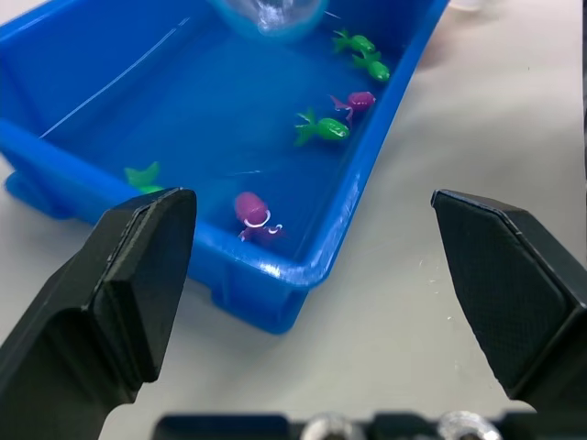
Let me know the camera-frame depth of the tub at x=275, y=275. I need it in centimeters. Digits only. 13.6
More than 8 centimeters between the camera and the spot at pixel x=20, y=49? Yes
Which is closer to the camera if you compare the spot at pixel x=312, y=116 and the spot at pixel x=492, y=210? spot at pixel x=492, y=210
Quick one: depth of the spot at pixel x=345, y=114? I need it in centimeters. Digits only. 26.9
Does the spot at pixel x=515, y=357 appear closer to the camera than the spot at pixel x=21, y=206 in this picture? Yes
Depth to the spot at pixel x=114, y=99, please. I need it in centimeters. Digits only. 23.8
